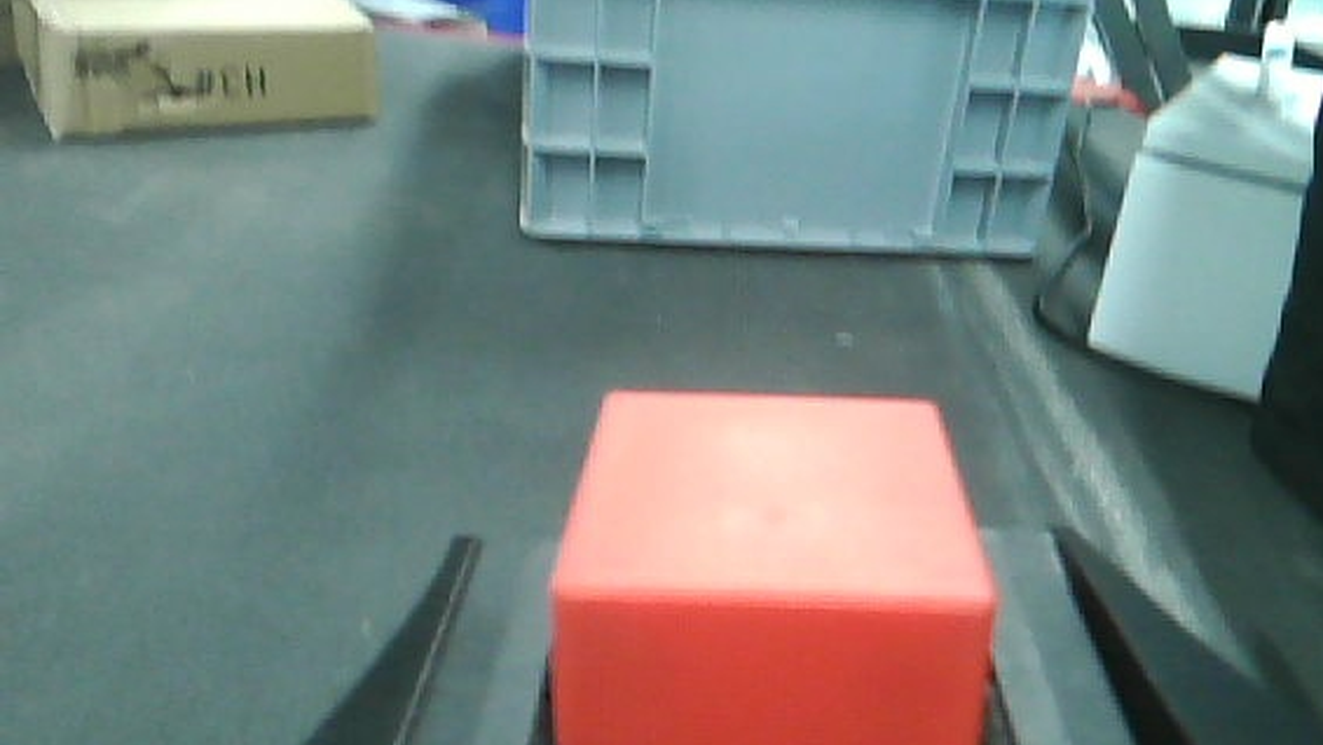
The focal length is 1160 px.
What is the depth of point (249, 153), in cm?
93.9
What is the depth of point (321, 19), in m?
1.004
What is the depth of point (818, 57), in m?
0.806
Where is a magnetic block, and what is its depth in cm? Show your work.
Position in the image: (778, 600)
Edges: (556, 644), (989, 644)
Apparent size = 989 − 556 = 433 px
Actual size ≈ 3.1 cm
Depth = focal length × actual size / apparent size = 1160 × 3.1 / 433 = 8.3 cm
